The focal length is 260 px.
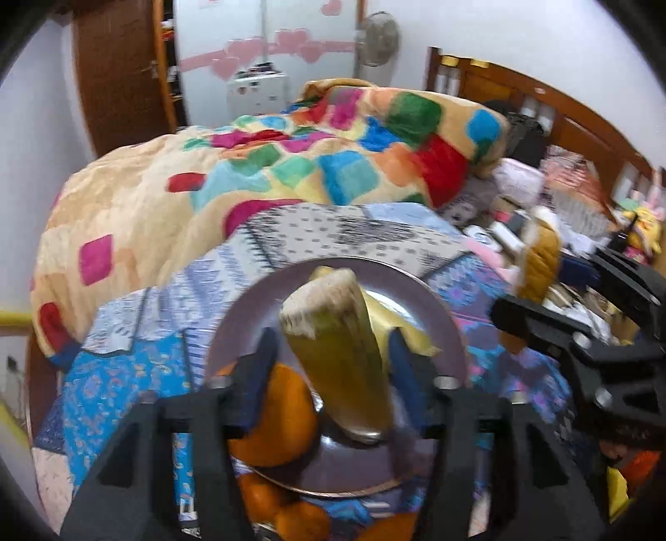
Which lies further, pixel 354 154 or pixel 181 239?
pixel 354 154

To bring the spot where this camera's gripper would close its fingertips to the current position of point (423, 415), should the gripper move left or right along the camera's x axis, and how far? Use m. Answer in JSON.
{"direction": "right", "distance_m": 0.027}

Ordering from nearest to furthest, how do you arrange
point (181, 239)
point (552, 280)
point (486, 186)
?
point (552, 280) → point (181, 239) → point (486, 186)

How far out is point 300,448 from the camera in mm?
112

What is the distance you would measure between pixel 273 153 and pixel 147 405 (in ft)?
1.82

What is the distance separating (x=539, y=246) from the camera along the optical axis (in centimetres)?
8.1

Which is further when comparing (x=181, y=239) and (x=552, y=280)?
(x=181, y=239)

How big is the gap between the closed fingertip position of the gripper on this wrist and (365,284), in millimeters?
100

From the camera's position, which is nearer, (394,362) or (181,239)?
(394,362)

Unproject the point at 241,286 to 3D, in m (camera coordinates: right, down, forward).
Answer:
(-0.116, 0.023, 0.305)

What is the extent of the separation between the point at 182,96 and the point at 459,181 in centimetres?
180.6

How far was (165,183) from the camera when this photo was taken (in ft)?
1.33

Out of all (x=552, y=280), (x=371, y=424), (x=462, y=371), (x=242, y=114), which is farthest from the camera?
(x=242, y=114)

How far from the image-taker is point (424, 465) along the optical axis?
0.417 feet

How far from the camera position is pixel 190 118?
1.36 m

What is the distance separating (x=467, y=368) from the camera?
0.16m

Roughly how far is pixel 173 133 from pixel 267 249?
5.705ft

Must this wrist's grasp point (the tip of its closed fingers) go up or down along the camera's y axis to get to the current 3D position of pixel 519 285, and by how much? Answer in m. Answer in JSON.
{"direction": "up", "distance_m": 0.027}

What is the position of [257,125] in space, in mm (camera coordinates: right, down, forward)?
(-264, -497, 762)

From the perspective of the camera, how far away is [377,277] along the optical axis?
0.23 meters

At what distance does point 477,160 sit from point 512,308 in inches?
20.96

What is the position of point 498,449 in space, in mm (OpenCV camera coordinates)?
(49, 54, 49)

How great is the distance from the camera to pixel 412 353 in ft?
0.30

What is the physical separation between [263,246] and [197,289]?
109 millimetres

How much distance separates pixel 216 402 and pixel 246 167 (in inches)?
20.21

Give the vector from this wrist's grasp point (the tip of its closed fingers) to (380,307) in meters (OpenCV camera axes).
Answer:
(0.033, -0.007, 0.047)

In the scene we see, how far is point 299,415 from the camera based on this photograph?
115 mm
